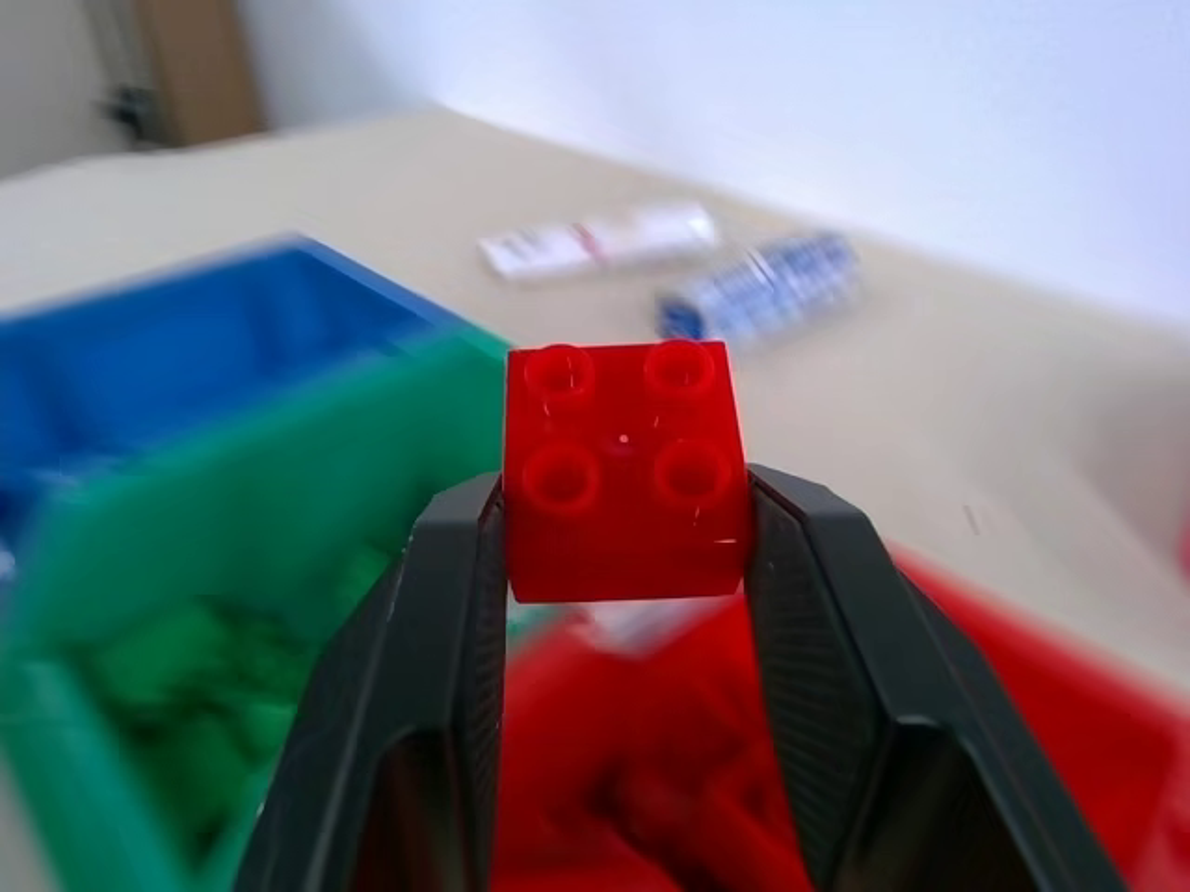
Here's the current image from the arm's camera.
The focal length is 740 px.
The width of the red block at pixel [625, 469] is 1.2 in.
The photo places the red block at pixel [625, 469] at a depth of 3.7 in.
